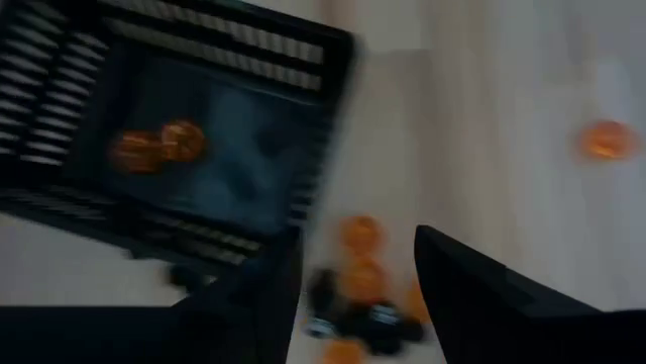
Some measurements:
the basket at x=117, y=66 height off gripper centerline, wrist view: up: 53 mm
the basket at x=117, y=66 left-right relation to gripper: left
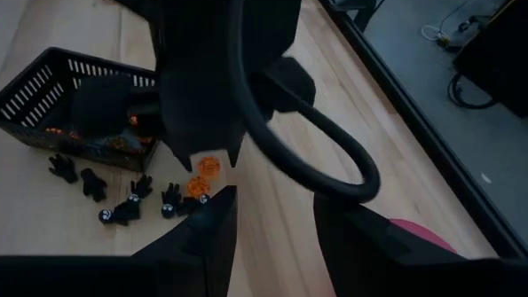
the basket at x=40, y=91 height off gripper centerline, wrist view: up: 7 mm
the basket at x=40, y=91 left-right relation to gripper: left
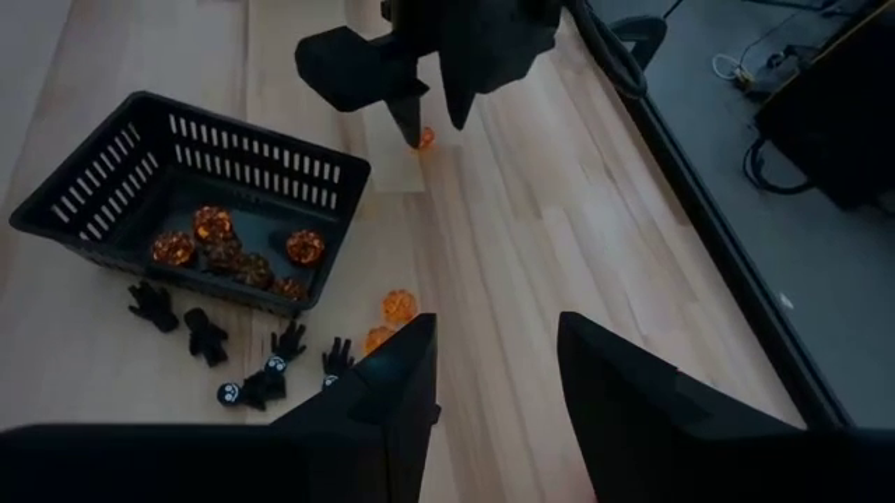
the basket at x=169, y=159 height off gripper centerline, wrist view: up: 8 mm
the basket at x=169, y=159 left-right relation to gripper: left
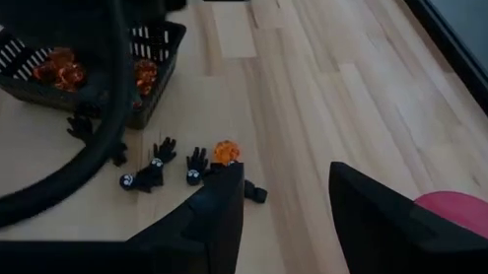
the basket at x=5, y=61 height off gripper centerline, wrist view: up: 5 mm
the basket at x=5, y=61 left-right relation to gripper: left
